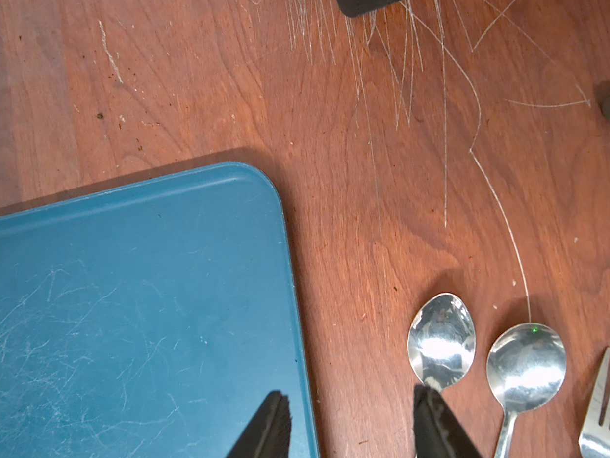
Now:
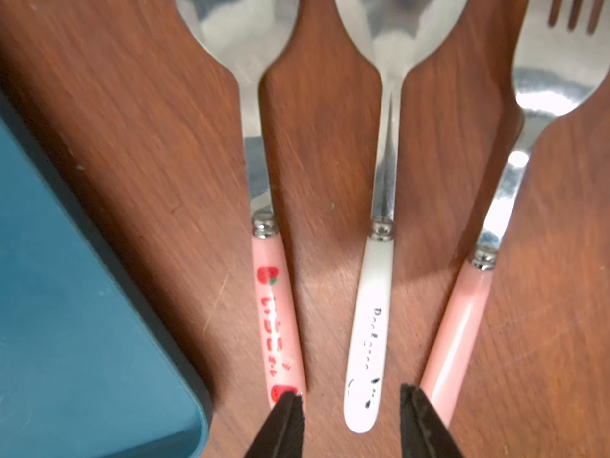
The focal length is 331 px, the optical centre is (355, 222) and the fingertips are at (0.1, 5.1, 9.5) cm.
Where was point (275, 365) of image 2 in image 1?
out of view
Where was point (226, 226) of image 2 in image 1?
out of view
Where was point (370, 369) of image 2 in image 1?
out of view
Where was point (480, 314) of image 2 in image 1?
out of view
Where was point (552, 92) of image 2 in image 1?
[603, 448]
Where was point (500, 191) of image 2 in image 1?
out of view
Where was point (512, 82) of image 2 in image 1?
[579, 438]
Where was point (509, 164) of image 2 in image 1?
out of view
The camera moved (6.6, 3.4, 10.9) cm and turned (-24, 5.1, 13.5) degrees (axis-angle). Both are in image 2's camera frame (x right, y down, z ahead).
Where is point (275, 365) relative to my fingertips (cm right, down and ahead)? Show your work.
Match in image 1: out of view, so can't triangulate
Depth by eye ≈ 12.2 cm
Right of the camera ≈ -2.9 cm
Down from the camera ≈ 4.9 cm
From the fingertips = (right, down, depth) - fingertips = (-2.9, 4.9, 12.2) - (0.1, 5.1, 9.5) = (-3.0, -0.2, 2.7) cm
If I closed now, would that point be between the fingertips? no
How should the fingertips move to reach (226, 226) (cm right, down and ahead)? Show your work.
Match in image 1: out of view, so can't triangulate
Depth by eye ≈ 11.6 cm
Right of the camera = (x - centre x) · depth / focal length = (226 - 355) · 11.6 / 331 = -4.5 cm
Down from the camera = (y - centre y) · depth / focal length = (226 - 222) · 11.6 / 331 = 0.1 cm
From the fingertips = (right, down, depth) - fingertips = (-4.5, 0.1, 11.6) - (0.1, 5.1, 9.5) = (-4.6, -5.0, 2.1) cm
If I closed now, would that point be between the fingertips? no
